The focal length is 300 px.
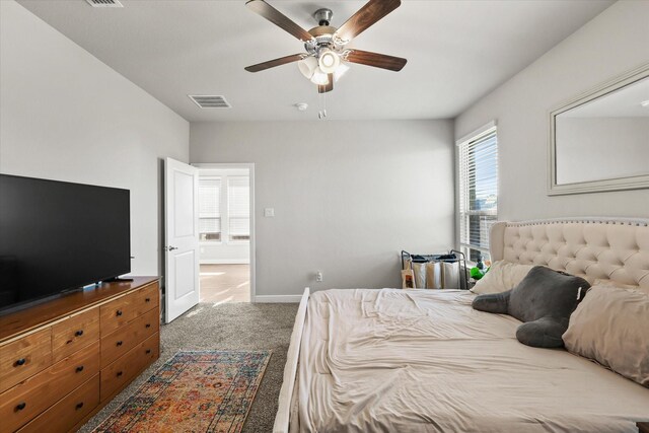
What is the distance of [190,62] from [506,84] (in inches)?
123

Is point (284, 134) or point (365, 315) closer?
point (365, 315)

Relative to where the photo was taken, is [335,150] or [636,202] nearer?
[636,202]

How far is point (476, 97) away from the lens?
359 cm

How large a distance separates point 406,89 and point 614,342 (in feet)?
9.20

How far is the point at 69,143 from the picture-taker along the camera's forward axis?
91.5 inches

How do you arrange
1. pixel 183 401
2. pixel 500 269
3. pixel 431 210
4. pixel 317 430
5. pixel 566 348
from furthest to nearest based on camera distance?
pixel 431 210, pixel 500 269, pixel 183 401, pixel 566 348, pixel 317 430

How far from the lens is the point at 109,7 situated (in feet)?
6.46

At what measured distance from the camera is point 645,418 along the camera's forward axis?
3.67 feet

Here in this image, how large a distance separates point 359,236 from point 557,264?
8.04ft

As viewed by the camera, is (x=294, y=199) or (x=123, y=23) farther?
(x=294, y=199)

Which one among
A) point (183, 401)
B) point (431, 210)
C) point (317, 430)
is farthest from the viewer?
point (431, 210)

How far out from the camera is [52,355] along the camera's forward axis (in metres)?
1.61

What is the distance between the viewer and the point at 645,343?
1.32 m

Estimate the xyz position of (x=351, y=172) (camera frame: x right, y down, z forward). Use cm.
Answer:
(39, -64, 441)

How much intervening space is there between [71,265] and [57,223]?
293 mm

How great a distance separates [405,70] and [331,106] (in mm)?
1192

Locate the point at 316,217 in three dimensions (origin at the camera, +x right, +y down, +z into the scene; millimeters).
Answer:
(-111, 15, 4414)

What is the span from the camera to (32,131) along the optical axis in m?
2.03

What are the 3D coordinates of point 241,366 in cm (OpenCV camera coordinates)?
(-69, 126, 254)

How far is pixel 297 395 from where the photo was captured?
1.26m

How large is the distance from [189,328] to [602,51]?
4397 mm

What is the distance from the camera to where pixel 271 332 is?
10.8 feet
